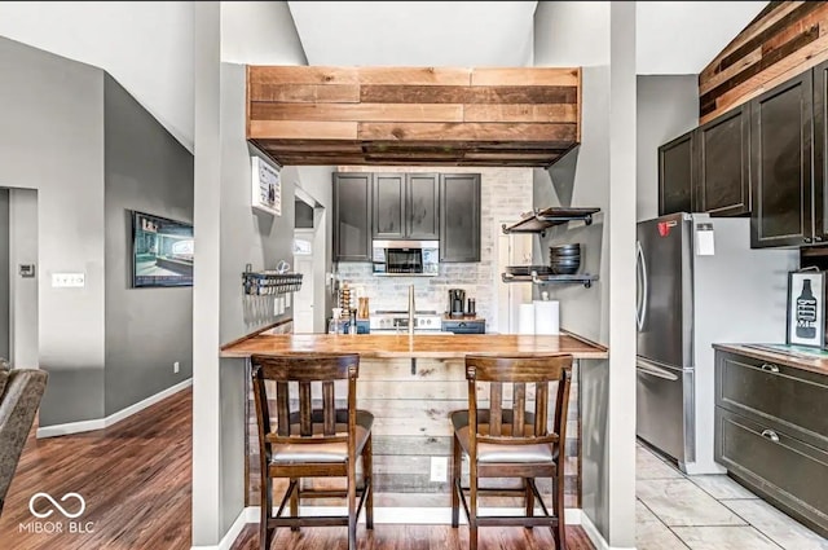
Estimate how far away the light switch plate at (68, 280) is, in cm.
395.3
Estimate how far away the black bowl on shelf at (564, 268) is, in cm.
255.5
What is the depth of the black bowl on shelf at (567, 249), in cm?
254.1
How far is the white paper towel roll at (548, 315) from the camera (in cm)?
280.9
